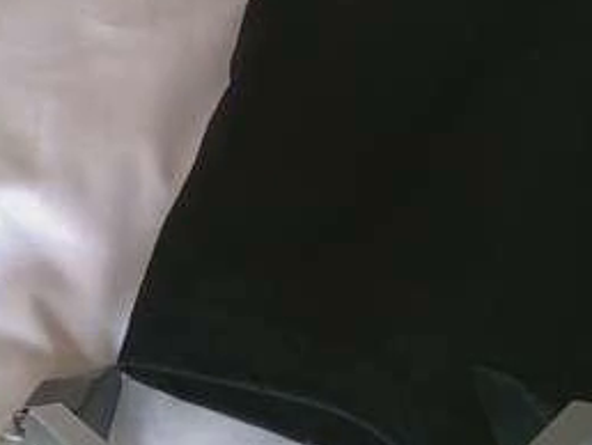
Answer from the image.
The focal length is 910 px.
> Depth difference? the T-shirt located at 590,79 vs. the spot at 421,404. Answer in a sentence.
The difference in camera distance, the T-shirt located at 590,79 minus the spot at 421,404, is 4.3 in.
> Estimate the distance that separates the T-shirt located at 590,79 and the spot at 418,340. Answer in a sentence.
A straight line from the T-shirt located at 590,79 to the spot at 418,340 would be 6.1 in long.
> please estimate depth for the spot at 60,8
Answer in a sentence.
From the lens, the spot at 60,8 is about 10.6 in away.
> Checking: how far is the spot at 166,17 from my camera right now? Answer in a sentence.
The distance between the lens and the spot at 166,17 is 11.1 in.
> Checking: how far is the spot at 154,186 from my camera right now? Answer in a sentence.
The distance between the lens and the spot at 154,186 is 9.4 in.
> What distance separates the spot at 292,170 from the camera? Tell me briefly.
The spot at 292,170 is at a depth of 10.3 in.
> From this vantage point, how far off is the spot at 418,340? Answer in a sentence.
The distance from the camera to the spot at 418,340 is 9.5 in.
